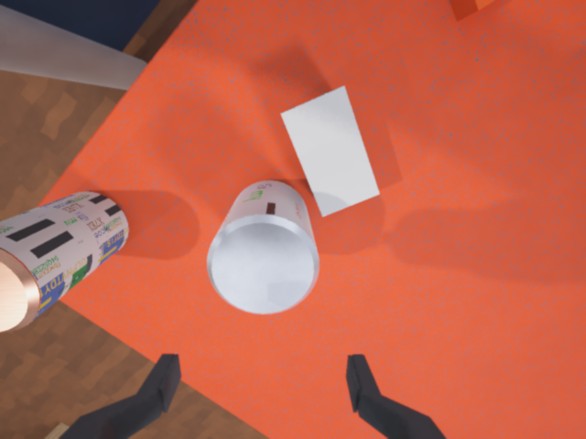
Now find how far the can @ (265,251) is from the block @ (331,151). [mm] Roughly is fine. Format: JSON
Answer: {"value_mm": 95}
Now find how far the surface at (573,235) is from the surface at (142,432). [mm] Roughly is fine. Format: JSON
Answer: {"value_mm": 1750}
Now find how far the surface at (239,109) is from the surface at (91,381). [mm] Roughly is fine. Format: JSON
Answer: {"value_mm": 1520}
